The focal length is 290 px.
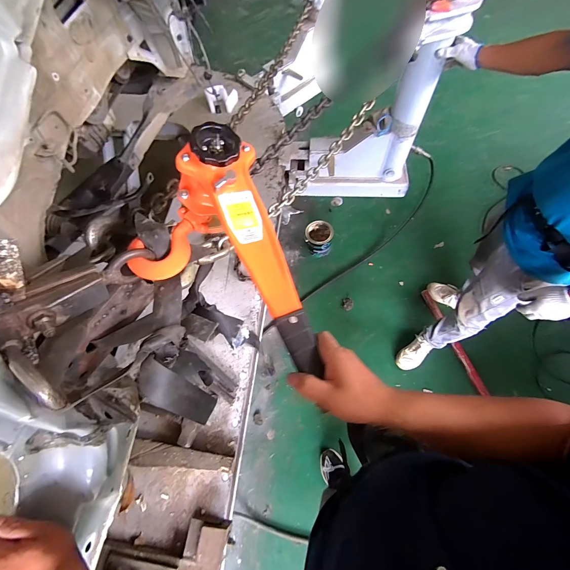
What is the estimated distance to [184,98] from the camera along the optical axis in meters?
1.06

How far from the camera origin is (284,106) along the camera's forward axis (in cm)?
178.2

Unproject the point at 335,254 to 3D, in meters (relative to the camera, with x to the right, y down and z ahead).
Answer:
(0.299, -0.177, 1.678)

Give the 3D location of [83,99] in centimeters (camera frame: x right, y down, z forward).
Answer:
(-49.6, -45.7, 72.1)

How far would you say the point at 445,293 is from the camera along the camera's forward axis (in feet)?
5.04

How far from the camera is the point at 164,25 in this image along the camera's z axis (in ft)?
2.86

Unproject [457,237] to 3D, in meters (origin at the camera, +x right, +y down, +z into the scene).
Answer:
(1.009, -0.281, 1.666)

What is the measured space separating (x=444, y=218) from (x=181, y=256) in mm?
1700

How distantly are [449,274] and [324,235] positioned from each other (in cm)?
76.1

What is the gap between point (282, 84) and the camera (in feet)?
5.71

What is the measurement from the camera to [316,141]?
1373 mm

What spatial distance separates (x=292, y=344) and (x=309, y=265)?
1.27 meters

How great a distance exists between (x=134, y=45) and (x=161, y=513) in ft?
4.57

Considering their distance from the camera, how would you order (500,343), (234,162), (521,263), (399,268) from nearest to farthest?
(234,162) → (521,263) → (500,343) → (399,268)

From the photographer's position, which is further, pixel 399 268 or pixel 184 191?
pixel 399 268

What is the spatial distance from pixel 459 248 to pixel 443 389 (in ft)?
2.66

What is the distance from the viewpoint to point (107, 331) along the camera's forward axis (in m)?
0.51

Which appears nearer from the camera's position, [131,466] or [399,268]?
[131,466]

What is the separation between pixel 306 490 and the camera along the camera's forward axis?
4.156 feet

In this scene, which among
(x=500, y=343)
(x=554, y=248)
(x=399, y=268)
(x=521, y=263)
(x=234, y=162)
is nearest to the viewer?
(x=234, y=162)

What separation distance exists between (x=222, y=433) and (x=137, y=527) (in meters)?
0.33

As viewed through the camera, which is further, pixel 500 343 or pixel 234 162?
pixel 500 343

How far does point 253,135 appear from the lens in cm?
148.3
